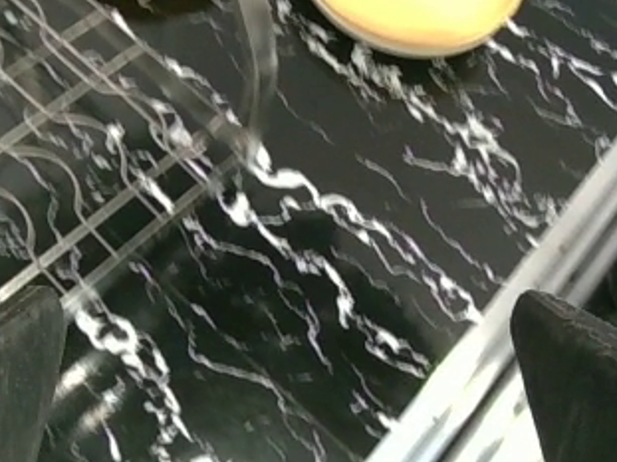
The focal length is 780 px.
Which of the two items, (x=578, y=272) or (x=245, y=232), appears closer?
(x=245, y=232)

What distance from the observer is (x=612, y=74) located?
0.70m

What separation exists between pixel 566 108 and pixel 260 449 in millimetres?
394

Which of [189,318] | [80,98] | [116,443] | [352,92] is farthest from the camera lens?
[352,92]

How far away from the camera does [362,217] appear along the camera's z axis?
0.58m

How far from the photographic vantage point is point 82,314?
50.7 centimetres

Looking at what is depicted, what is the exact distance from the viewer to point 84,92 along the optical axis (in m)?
0.58

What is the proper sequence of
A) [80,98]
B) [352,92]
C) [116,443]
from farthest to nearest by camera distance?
[352,92], [80,98], [116,443]

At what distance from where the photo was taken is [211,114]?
23.38 inches

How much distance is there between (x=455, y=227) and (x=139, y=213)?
23.6cm

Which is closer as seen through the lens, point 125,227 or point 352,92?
point 125,227

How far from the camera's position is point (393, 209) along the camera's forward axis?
58.9 cm

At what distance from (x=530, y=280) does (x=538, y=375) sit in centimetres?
46.4

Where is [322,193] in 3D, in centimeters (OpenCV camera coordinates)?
(1.0, -2.9, 58.3)

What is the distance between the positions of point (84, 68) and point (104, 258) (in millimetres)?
160

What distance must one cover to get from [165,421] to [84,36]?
307 millimetres

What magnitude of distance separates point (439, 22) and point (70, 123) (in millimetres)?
320

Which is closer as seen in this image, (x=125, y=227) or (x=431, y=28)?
(x=125, y=227)

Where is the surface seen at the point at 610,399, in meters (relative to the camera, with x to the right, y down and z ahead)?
(0.042, 0.024, 0.109)

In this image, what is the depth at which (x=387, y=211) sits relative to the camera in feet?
1.93

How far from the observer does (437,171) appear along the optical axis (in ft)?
2.01

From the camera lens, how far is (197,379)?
503 mm

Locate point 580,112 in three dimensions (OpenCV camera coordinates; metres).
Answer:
(0.236, -0.104, 0.671)
